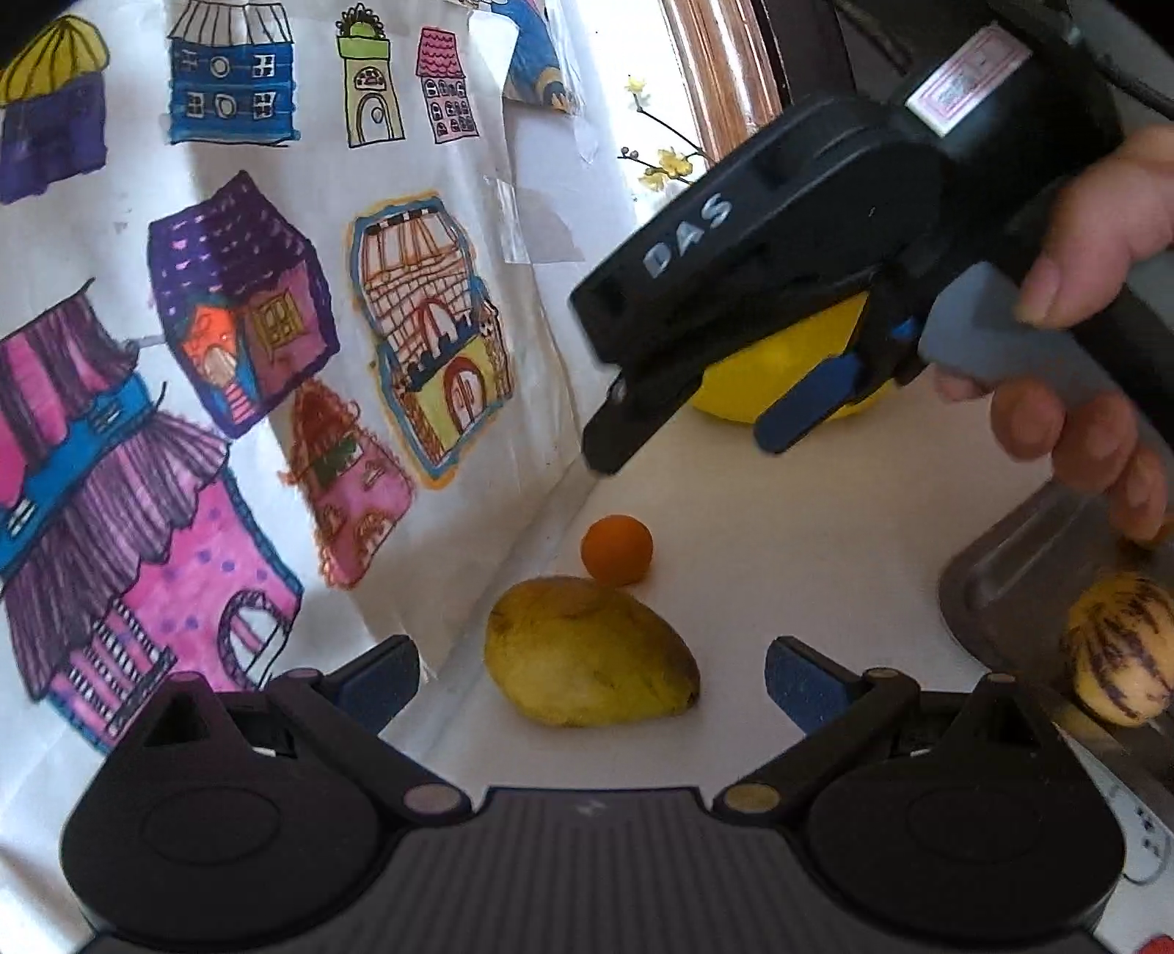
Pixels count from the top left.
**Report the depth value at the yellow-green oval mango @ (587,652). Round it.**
16 cm

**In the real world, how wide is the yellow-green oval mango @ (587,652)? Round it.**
7 cm

